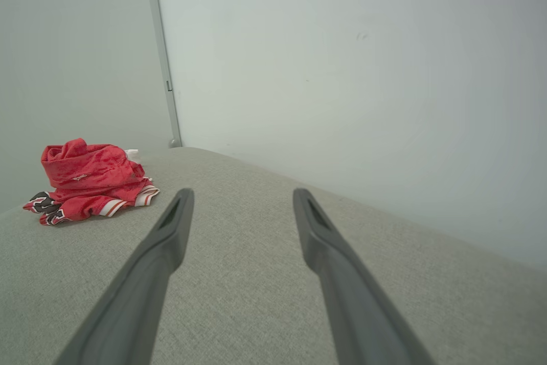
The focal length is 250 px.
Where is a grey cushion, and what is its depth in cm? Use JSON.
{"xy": [482, 307], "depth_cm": 24.0}
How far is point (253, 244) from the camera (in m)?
0.323
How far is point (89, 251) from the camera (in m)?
0.323
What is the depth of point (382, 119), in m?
0.502
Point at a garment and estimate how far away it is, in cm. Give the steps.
Pixel: (100, 182)
Endpoints: (82, 139), (93, 214)
Apparent size = √((93 − 82)² + (214 − 139)²) = 76 px
Physical size ≈ 11.7 cm
Depth = focal length × physical size ÷ apparent size = 250 × 11.7 ÷ 76 = 38.5 cm
